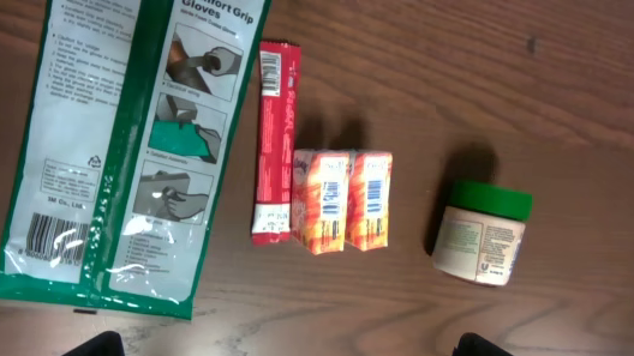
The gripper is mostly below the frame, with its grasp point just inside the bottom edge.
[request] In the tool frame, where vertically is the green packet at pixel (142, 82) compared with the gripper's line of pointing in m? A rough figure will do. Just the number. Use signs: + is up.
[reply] 0.04
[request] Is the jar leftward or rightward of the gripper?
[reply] right
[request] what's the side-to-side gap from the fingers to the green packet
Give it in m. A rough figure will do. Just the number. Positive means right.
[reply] -0.10
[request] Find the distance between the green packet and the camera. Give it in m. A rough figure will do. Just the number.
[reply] 0.26
